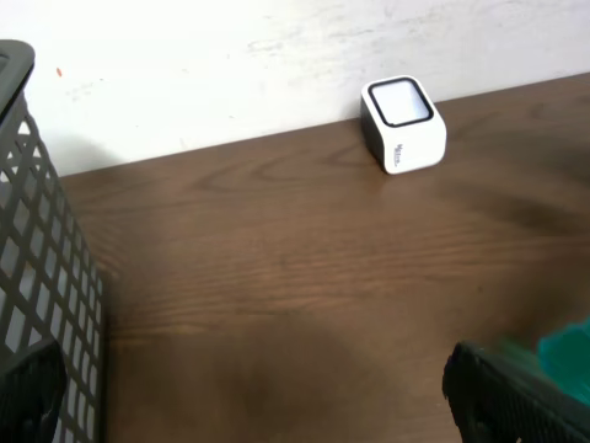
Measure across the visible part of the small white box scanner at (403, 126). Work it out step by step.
True span ≈ 13.8 cm
Opposite edges: (391, 77), (414, 169)
Span in the image = √((414 - 391)² + (169 - 77)²) = 95 px
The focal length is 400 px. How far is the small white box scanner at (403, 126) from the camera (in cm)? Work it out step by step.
Distance from the camera = focal length × true span / span in the image = 400 × 13.8 / 95 = 58.1 cm
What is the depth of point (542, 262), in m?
0.425
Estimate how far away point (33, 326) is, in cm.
25.1
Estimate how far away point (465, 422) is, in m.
0.087
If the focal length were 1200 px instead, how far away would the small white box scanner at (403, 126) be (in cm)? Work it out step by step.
Distance from the camera = focal length × true span / span in the image = 1200 × 13.8 / 95 = 174.3 cm
